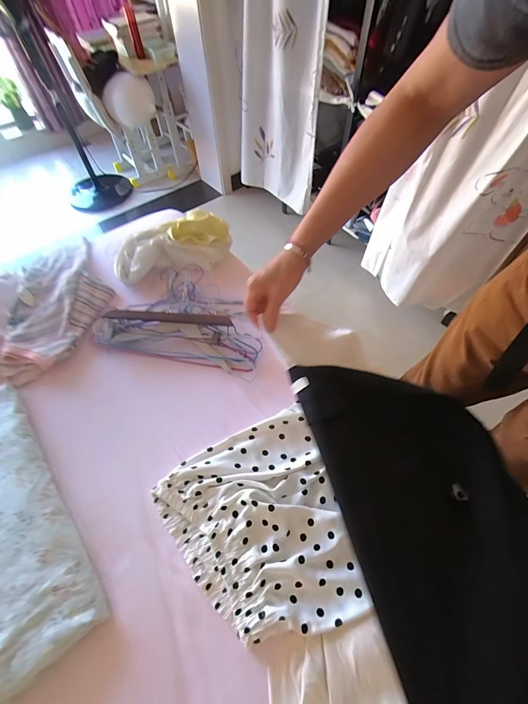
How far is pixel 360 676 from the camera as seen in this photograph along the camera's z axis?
0.435 m

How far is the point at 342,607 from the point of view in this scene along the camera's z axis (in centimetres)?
47.4

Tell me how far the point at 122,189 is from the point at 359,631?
231.3 cm

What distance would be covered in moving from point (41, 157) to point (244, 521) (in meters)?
2.726

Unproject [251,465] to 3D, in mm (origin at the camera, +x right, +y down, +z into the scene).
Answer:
(-24, 217, 595)

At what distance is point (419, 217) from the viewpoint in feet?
3.389

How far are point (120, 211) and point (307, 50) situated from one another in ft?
4.031

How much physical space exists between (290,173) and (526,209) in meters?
1.004

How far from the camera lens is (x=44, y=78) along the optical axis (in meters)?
1.534

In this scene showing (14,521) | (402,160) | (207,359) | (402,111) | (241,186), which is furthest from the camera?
(241,186)

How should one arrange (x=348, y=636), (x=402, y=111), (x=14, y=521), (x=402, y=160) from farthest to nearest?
(x=14, y=521) > (x=348, y=636) > (x=402, y=160) > (x=402, y=111)

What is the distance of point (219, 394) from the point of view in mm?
719

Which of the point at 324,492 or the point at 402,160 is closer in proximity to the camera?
the point at 402,160

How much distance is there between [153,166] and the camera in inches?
77.83

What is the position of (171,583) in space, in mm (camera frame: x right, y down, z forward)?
(-151, 375, 505)

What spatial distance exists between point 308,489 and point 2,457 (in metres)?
0.566

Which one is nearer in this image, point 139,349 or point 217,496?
point 217,496

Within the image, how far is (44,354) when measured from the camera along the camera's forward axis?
0.708m

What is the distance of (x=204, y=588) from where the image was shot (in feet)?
1.616

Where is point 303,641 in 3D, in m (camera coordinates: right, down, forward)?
(0.058, 0.421, 0.453)

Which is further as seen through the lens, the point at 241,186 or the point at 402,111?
the point at 241,186

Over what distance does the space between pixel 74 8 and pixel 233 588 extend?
2.845 metres

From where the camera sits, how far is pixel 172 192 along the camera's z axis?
6.215 feet
